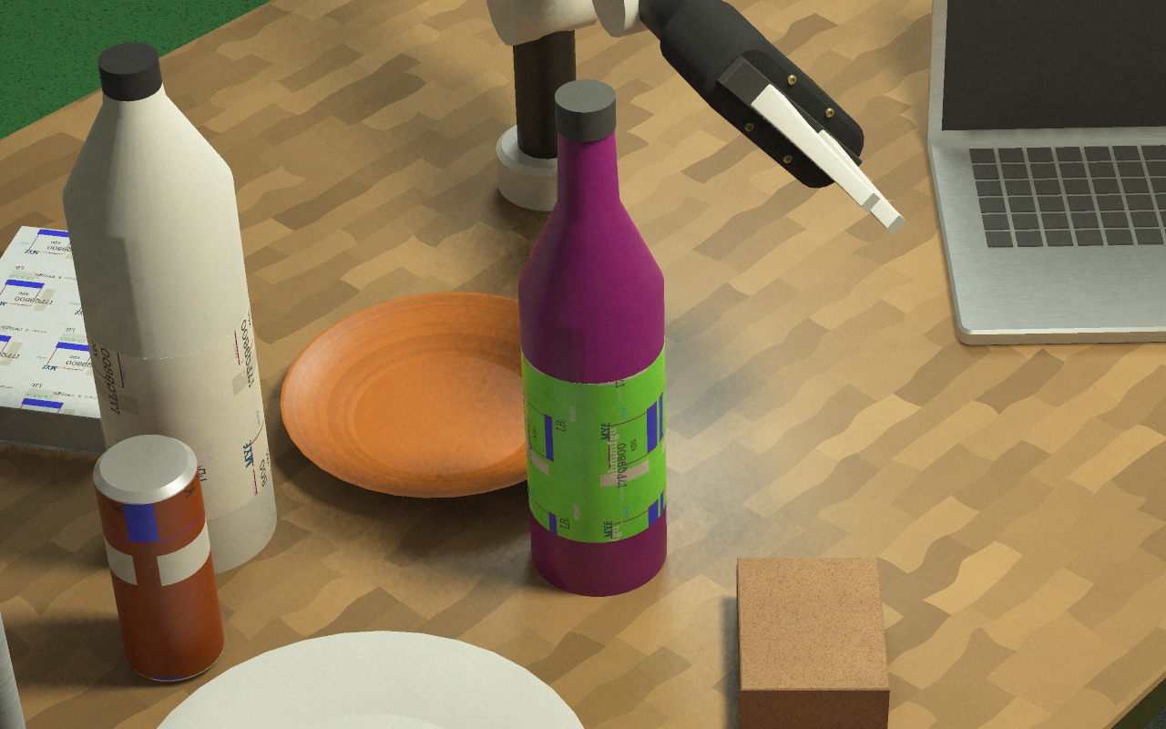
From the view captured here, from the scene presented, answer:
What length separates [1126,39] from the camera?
175.9cm

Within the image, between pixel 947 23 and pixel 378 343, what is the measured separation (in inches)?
17.11

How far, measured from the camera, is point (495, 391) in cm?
161.4

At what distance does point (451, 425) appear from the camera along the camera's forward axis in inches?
62.62

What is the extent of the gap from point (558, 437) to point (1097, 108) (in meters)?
0.55

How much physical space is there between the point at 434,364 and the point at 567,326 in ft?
0.94

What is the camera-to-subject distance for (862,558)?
1.45m

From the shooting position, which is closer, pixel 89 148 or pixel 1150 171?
pixel 89 148

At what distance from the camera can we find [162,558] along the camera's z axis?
137.5cm

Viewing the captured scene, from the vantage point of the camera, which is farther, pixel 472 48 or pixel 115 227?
pixel 472 48

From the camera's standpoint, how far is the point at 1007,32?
175.7 cm

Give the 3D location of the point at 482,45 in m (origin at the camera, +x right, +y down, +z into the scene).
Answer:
(-0.072, -0.230, 1.933)

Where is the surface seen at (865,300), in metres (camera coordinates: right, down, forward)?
(0.177, -0.040, 1.682)

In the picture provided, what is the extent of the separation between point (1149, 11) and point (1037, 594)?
468 mm

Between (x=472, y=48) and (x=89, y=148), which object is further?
(x=472, y=48)

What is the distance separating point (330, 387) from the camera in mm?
1610

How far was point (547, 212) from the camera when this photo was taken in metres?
1.77
